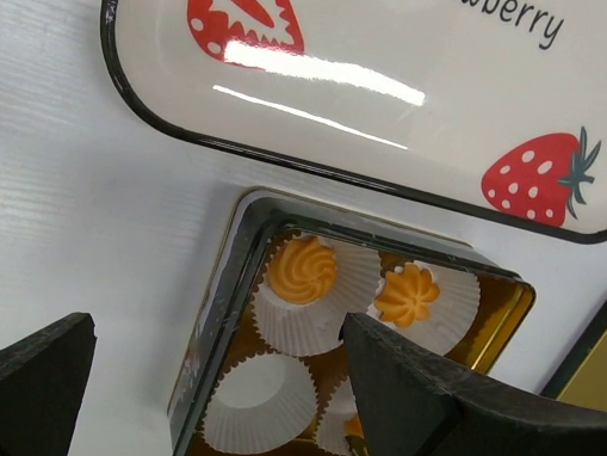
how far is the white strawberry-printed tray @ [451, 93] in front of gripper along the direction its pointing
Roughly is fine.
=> ~15 cm
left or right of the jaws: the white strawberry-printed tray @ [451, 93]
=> right
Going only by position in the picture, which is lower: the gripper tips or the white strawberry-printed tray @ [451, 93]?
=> the gripper tips
